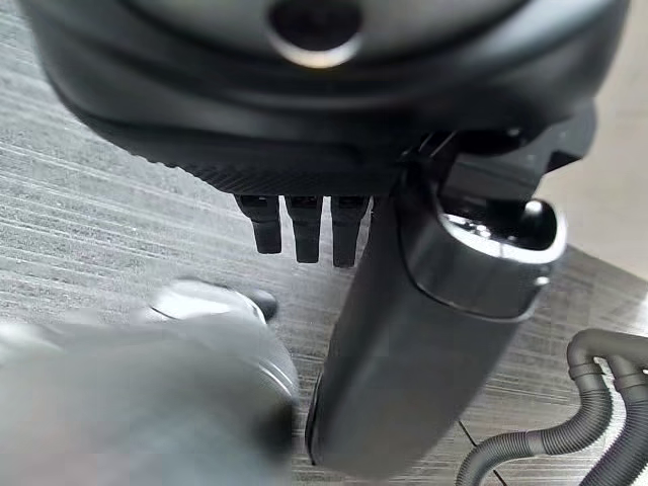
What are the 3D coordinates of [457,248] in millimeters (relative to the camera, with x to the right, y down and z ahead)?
(20, -1, 51)

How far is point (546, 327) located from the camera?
0.852m

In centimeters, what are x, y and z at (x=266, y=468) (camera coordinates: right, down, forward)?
(-3.0, 8.9, 12.8)

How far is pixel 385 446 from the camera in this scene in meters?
0.082

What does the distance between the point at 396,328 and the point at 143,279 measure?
1.898 ft

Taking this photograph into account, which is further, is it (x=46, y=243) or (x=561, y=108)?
(x=46, y=243)

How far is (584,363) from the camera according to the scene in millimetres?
494

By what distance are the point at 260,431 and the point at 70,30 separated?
152 mm

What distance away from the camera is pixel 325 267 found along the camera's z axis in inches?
25.27

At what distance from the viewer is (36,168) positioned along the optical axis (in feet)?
1.527

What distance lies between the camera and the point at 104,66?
4.3cm

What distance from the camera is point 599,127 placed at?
415mm

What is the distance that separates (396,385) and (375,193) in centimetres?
4.6

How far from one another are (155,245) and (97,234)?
8.4 centimetres

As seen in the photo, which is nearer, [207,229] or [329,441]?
[329,441]

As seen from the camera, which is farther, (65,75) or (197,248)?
(197,248)

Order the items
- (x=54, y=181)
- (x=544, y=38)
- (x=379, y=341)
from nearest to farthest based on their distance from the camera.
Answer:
(x=544, y=38), (x=379, y=341), (x=54, y=181)

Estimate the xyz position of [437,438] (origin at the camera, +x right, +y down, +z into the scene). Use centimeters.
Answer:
(2.5, 4.7, 7.8)

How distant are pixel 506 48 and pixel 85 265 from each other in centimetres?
63.1

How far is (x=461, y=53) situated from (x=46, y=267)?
0.650 meters

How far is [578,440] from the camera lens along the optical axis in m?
0.463

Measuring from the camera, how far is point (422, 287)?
5.6cm

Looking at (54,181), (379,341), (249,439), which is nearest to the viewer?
(379,341)
